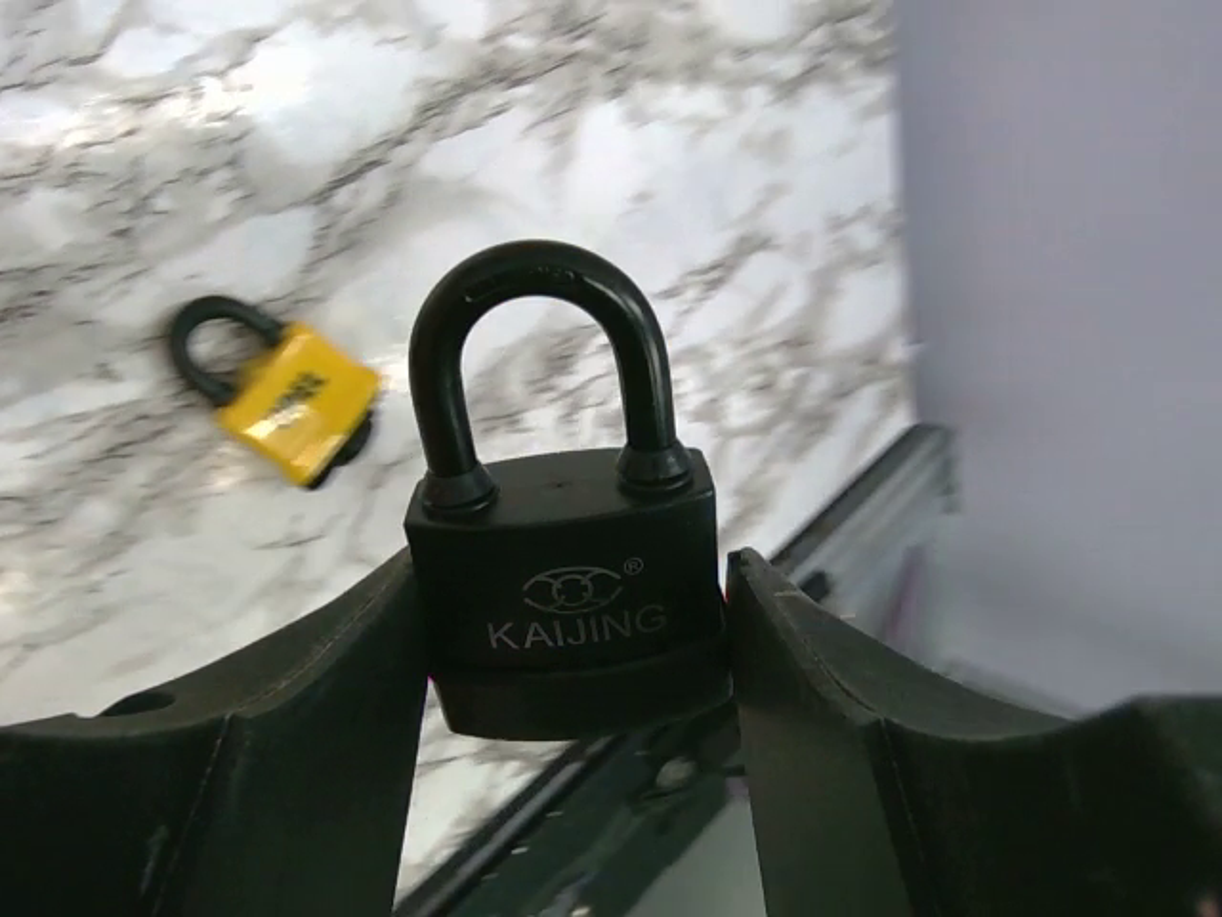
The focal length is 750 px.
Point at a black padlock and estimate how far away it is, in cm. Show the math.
Location: (566, 545)
Endpoints: (410, 501), (711, 477)
Size in pixels = √((711 − 410)² + (501 − 477)²) = 302 px
Physical size ≈ 5.1 cm
Distance from the camera = focal length × physical size ÷ size in pixels = 750 × 5.1 ÷ 302 = 12.7 cm
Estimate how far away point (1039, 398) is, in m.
0.59
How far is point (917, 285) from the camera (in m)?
0.61
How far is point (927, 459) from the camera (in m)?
0.66
